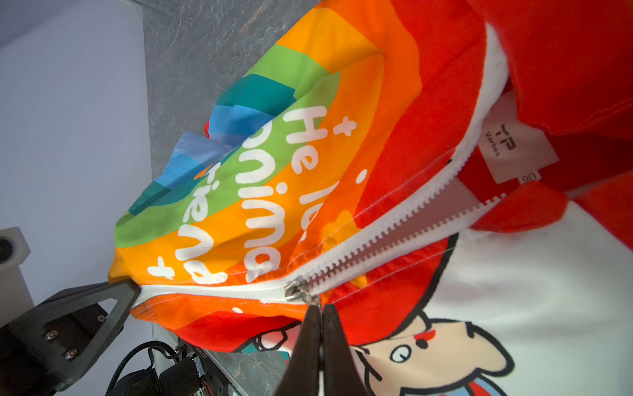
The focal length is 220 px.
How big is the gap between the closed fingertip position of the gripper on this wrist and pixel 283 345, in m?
0.088

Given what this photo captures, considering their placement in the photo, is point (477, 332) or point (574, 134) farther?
point (477, 332)

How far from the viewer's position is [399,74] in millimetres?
127

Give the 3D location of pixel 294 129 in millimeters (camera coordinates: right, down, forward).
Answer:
(-16, -36, 140)

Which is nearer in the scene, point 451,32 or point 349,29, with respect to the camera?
point 451,32

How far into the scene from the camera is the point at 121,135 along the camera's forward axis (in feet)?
1.787

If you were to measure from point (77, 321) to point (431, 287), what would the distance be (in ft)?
0.879

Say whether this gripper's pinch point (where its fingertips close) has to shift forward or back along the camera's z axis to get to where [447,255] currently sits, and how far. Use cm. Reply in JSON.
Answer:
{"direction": "forward", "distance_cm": 2.6}

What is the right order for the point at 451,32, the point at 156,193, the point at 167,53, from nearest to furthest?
the point at 451,32 < the point at 156,193 < the point at 167,53

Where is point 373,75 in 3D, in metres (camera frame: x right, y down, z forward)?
(0.033, -0.065, 0.134)

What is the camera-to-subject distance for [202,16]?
0.356 m

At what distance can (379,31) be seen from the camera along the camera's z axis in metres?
0.136

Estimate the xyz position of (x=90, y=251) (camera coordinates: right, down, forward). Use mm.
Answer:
(-545, 135, 526)

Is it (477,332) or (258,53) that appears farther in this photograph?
(258,53)

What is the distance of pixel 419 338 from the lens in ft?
0.437

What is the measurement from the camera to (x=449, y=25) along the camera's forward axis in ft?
0.356

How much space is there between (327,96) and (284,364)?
314mm

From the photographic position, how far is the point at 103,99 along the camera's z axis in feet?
1.692

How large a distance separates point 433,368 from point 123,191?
2.337 feet

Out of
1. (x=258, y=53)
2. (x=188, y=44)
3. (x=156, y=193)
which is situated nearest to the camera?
(x=156, y=193)

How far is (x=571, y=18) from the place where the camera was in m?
0.085

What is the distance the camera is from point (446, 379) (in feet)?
0.432

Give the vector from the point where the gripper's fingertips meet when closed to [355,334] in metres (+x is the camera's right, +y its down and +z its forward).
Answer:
(0.024, 0.035, 0.046)

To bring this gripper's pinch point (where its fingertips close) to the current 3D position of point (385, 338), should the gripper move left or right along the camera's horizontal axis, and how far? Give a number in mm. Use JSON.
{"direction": "right", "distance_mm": 42}

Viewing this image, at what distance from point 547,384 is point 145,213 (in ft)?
0.898

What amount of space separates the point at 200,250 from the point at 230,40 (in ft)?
0.953

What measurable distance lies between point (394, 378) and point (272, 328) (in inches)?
3.51
